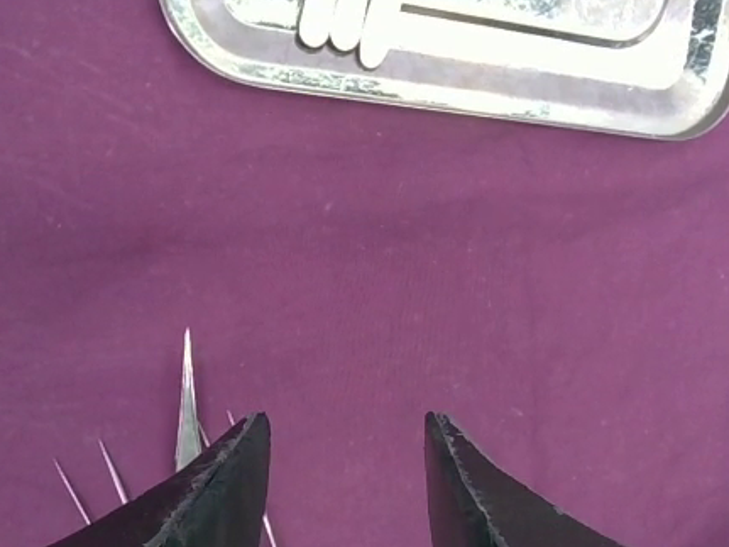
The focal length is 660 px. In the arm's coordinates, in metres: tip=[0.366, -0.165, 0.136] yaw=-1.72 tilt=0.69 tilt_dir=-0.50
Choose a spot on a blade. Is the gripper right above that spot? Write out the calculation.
Blade: pixel (188, 425)
Spot straight below the gripper: (278, 315)
Error right in the picture ≈ -0.037 m
Error up in the picture ≈ -0.043 m
Picture right, in the arm's axes = (cos(yaw), sin(yaw)) = (cos(-1.72), sin(-1.72)) = (-0.149, -0.989)
Picture up, in the arm's axes = (-sin(yaw), cos(yaw)) = (0.989, -0.149)
Move = error right * picture right + error up * picture up = -0.037 * (-0.149, -0.989) + (-0.043) * (0.989, -0.149) = (-0.037, 0.043) m
Target = tip + move = (0.366, -0.165) + (-0.037, 0.043) = (0.329, -0.122) m
Distance to move = sqrt((-0.037)^2 + 0.043^2) = 0.057 m
Lined up (within 0.02 m)? 0.057 >= 0.02, so no
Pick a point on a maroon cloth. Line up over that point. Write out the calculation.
Maroon cloth: pixel (60, 195)
Spot straight below the gripper: (278, 315)
Error right in the picture ≈ -0.075 m
Error up in the picture ≈ 0.046 m
Picture right, in the arm's axes = (cos(yaw), sin(yaw)) = (cos(-1.72), sin(-1.72)) = (-0.149, -0.989)
Picture up, in the arm's axes = (-sin(yaw), cos(yaw)) = (0.989, -0.149)
Move = error right * picture right + error up * picture up = -0.075 * (-0.149, -0.989) + 0.046 * (0.989, -0.149) = (0.057, 0.067) m
Target = tip + move = (0.366, -0.165) + (0.057, 0.067) = (0.423, -0.098) m
Distance to move = sqrt(0.057^2 + 0.067^2) = 0.088 m
Already lined up (within 0.02 m)? 0.088 >= 0.02, so no
